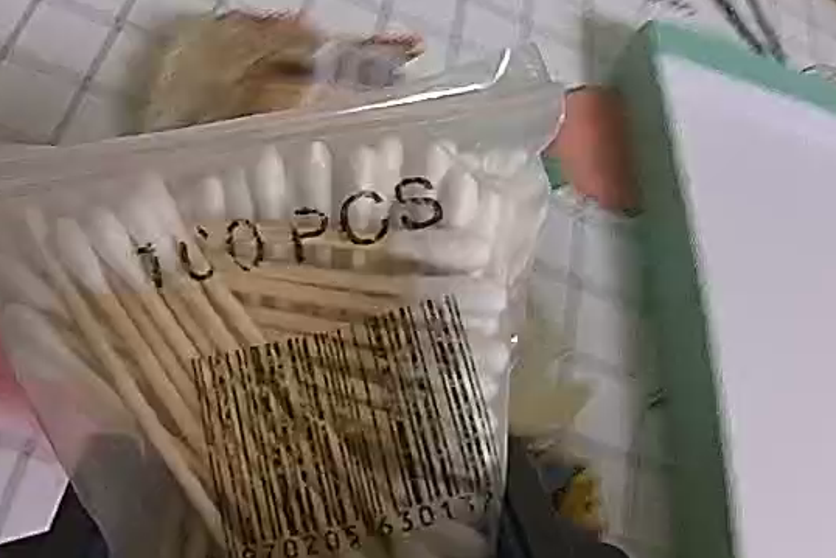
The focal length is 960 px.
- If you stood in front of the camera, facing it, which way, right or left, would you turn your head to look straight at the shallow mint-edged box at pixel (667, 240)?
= left
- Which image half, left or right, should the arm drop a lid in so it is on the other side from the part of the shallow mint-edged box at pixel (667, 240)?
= left
